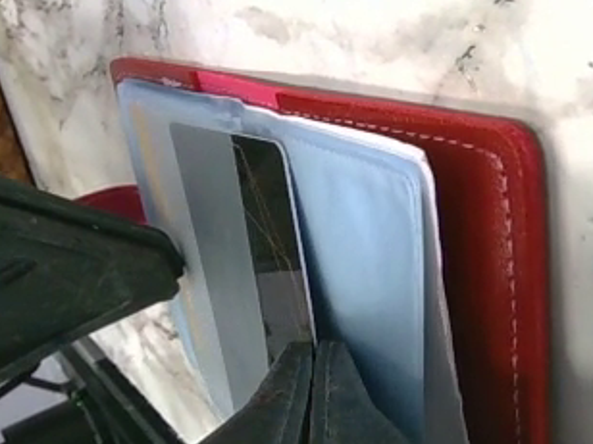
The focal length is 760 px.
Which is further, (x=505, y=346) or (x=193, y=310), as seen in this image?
(x=193, y=310)

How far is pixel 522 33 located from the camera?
0.295ft

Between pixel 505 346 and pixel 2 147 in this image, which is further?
pixel 2 147

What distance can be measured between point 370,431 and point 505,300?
0.03m

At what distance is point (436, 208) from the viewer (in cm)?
10.5

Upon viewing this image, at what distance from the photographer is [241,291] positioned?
174mm

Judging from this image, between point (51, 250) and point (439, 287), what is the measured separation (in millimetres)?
118

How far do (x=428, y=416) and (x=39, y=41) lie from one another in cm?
24.3

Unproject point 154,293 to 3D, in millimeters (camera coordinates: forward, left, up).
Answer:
(202, 37, -19)

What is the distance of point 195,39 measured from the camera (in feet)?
0.57

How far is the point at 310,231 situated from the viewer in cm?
13.7

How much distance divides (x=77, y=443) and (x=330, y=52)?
415 mm

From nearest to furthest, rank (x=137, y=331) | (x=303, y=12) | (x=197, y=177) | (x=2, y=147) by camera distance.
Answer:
(x=303, y=12), (x=197, y=177), (x=137, y=331), (x=2, y=147)

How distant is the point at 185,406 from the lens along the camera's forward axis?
31.5 cm

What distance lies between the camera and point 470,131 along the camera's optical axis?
98 millimetres

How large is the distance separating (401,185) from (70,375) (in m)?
0.49

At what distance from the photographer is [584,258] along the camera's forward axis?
0.09 m

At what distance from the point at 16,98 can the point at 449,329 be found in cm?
33.7

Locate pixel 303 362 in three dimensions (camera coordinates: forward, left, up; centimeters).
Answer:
(12.8, -0.1, -2.4)

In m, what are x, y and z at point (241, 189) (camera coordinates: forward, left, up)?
(0.157, 0.011, 0.007)

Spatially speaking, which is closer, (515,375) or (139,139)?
(515,375)

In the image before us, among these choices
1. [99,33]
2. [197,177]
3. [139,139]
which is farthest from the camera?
[99,33]

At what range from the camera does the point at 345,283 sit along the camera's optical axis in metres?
0.13
